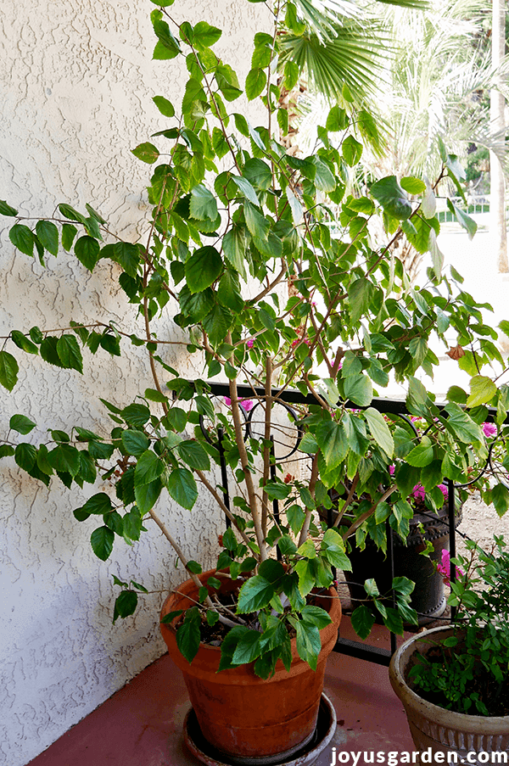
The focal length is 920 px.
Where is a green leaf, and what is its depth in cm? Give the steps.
Pixel: (189, 634)
Edges: (187, 661), (192, 606)
Size in the image = sqrt((192 - 187)^2 + (661 - 606)^2) = 55 px
Physical size ≈ 11.2 cm
Depth = focal length * physical size / size in the image = 920 * 11.2 / 55 = 187.3 cm
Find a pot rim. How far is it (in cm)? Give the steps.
Pixel: (217, 649)
Edges: (161, 608), (339, 618)
Size in the image = sqrt((339 - 161)^2 + (618 - 608)^2) = 178 px
Physical size ≈ 39.7 cm
Depth = focal length * physical size / size in the image = 920 * 39.7 / 178 = 205.2 cm
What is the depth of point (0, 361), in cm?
185.0
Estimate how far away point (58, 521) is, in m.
2.14
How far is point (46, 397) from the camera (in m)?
2.11
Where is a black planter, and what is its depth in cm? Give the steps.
Pixel: (407, 565)
Edges: (351, 597), (461, 520)
Size in the image = sqrt((461 - 351)^2 + (597 - 520)^2) = 134 px
Physical size ≈ 40.0 cm
Depth = focal length * physical size / size in the image = 920 * 40.0 / 134 = 274.6 cm
